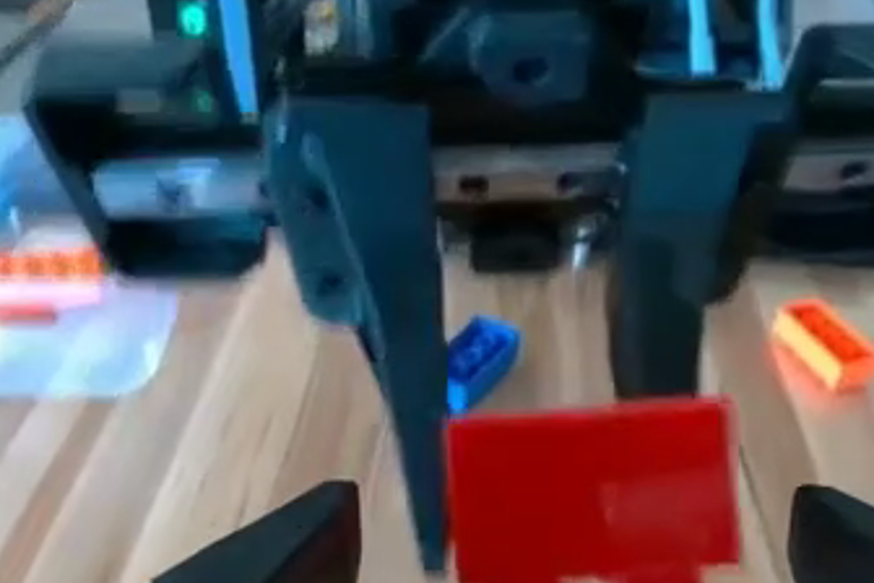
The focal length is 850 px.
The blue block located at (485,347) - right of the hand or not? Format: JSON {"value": false}
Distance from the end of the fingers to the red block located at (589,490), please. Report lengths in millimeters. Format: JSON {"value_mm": 15}
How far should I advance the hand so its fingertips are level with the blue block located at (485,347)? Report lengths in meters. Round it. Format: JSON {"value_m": 0.39}
